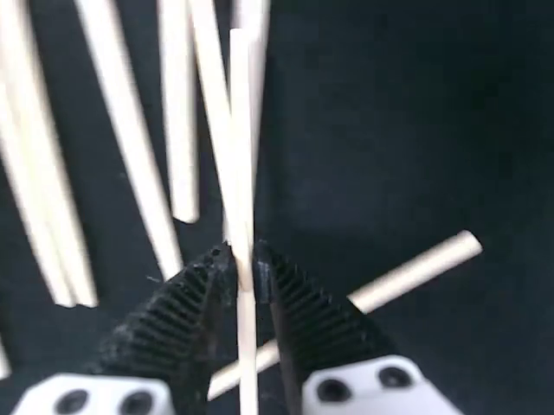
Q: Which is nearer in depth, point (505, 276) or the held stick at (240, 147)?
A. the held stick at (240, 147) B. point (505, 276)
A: A
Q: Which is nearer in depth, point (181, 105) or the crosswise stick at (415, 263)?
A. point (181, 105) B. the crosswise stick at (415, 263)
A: A
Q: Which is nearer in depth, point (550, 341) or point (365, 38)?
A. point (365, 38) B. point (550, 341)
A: A
